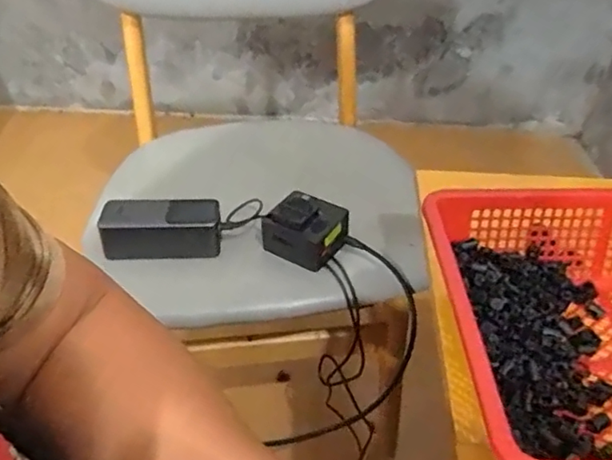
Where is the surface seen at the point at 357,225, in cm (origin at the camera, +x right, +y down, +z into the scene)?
(6.4, -0.6, 70.3)

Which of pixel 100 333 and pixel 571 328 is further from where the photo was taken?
pixel 571 328

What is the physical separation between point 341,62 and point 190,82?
0.905m

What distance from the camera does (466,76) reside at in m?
1.542

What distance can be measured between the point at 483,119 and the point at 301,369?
1.173 m

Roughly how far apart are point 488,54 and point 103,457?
1.507 m

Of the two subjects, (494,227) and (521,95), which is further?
(521,95)

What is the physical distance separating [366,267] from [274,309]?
11.3 centimetres

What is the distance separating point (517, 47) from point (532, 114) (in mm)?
200

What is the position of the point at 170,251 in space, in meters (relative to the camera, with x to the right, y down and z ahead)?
(-0.154, 0.024, 0.638)

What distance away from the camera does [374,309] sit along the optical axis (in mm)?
710

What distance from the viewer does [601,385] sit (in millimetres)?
383

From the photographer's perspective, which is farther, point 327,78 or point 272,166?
point 327,78

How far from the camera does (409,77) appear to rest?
156.4 cm

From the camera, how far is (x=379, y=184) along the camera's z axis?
2.458 ft

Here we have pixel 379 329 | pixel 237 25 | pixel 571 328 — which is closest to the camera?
pixel 571 328

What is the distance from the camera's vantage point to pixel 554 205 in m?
0.433

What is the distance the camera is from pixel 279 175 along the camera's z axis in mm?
757

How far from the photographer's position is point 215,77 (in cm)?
154.3

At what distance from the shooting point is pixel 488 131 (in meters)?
1.651

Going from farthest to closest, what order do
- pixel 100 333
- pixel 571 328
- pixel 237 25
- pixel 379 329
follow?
pixel 237 25 > pixel 379 329 > pixel 571 328 > pixel 100 333

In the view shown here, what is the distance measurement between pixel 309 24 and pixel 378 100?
311mm

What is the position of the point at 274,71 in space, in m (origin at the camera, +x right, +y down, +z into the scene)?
(-0.091, -0.448, 1.587)
